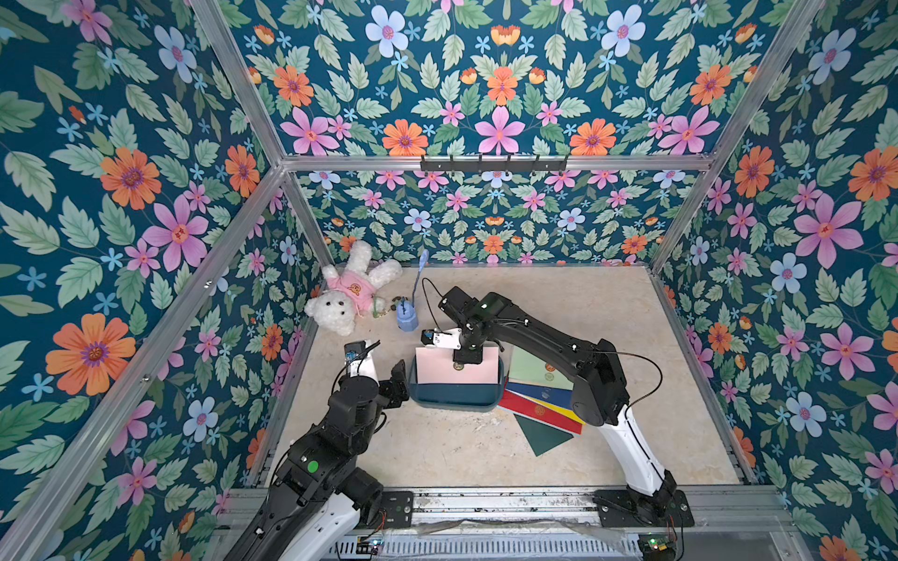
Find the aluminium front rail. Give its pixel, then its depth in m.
(444, 519), 0.745 m
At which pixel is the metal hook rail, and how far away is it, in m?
(508, 165), 0.932 m
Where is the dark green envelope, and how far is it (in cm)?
(540, 437), 85.6 cm
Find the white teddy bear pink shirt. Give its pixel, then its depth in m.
(350, 294), 1.042 m
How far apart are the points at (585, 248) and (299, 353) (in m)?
1.01
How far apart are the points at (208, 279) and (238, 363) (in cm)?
24.5
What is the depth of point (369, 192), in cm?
103.5
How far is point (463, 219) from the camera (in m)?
1.12
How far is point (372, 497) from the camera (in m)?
0.66
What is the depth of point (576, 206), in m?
1.08
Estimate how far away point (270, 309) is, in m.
0.95
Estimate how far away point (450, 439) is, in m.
0.86
